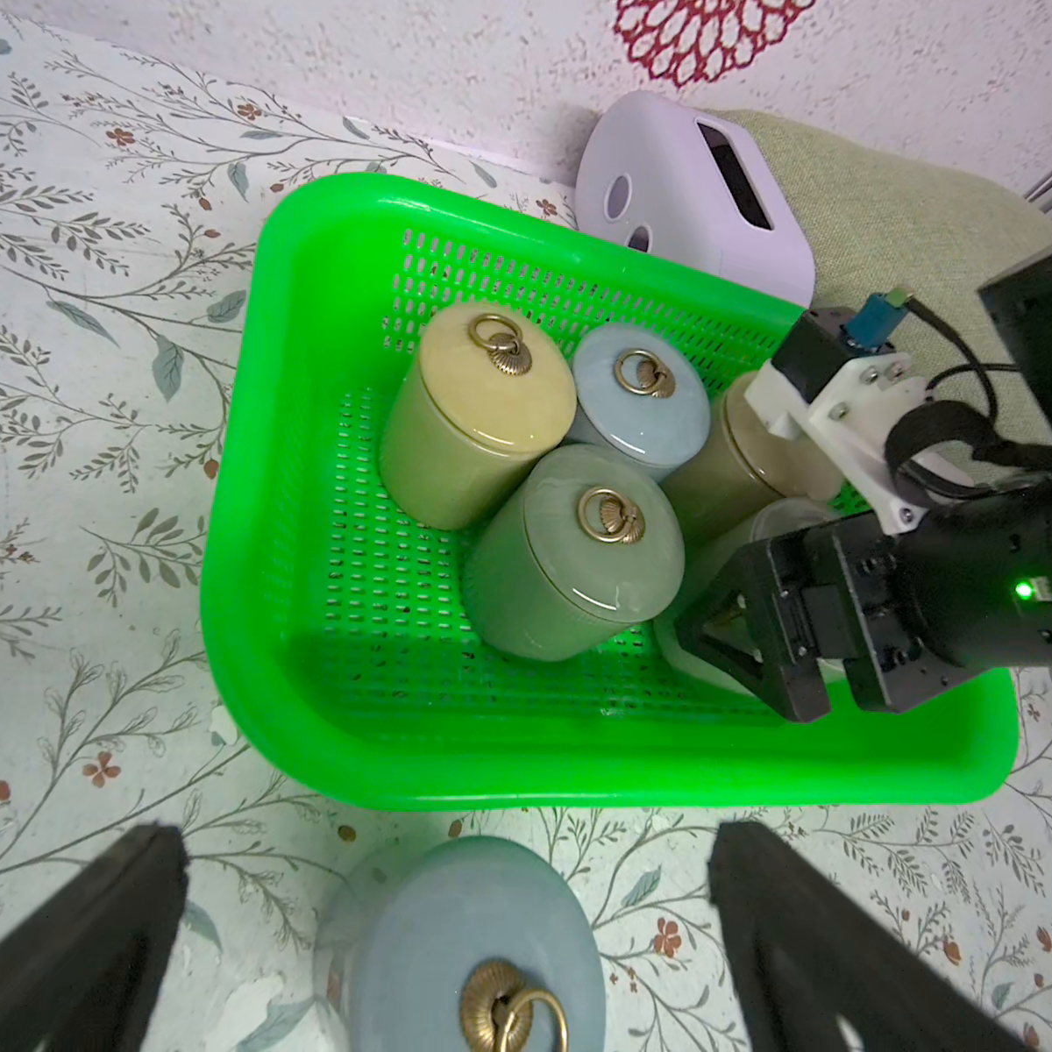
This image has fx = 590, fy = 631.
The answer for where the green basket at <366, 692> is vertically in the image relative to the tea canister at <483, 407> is down.
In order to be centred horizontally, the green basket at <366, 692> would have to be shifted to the right.
